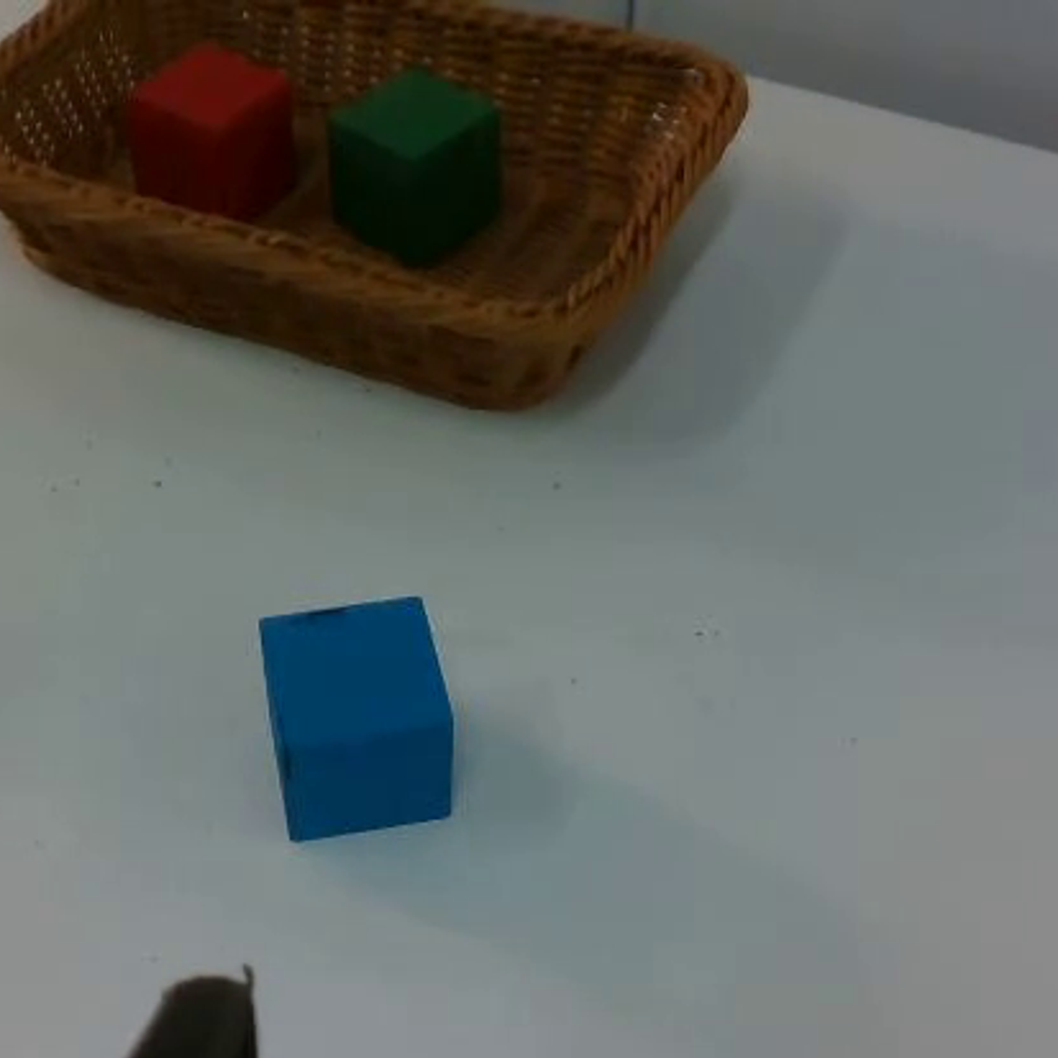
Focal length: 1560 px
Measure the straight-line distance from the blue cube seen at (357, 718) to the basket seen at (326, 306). 0.202 meters.
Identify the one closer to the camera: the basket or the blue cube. The blue cube.
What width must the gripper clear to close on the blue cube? 0.050 meters.
